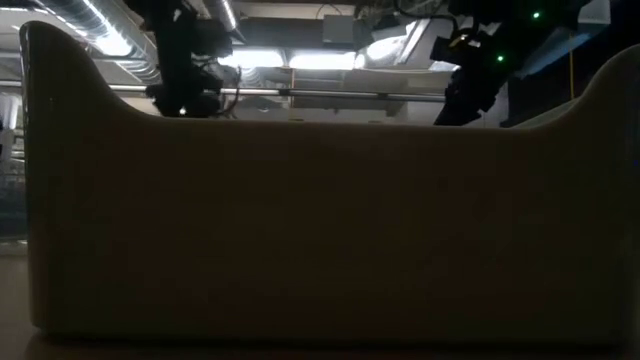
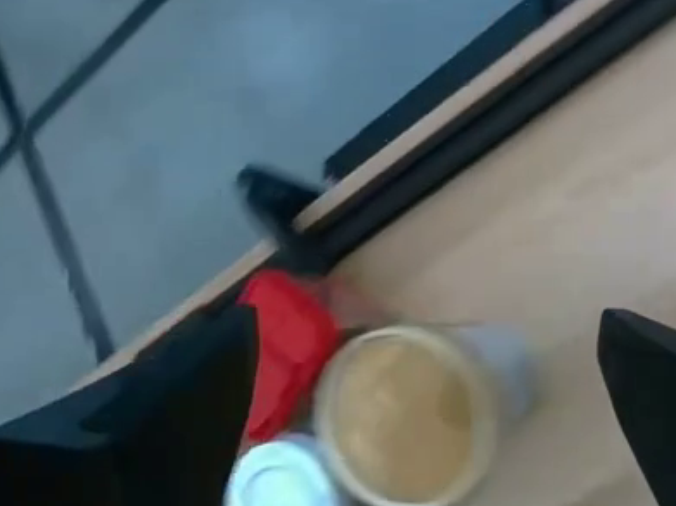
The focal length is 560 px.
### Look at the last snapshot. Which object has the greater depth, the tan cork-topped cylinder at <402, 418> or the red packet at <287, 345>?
The red packet

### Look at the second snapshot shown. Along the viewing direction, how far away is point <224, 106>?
57.1 inches

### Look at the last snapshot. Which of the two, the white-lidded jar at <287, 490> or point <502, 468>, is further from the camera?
Point <502, 468>

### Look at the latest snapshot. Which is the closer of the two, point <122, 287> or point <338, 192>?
Point <338, 192>

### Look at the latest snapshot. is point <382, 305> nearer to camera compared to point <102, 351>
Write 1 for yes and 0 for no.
1

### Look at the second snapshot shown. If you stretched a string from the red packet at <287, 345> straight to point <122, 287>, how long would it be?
55.3 inches

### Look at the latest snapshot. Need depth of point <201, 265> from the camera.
55.7 inches

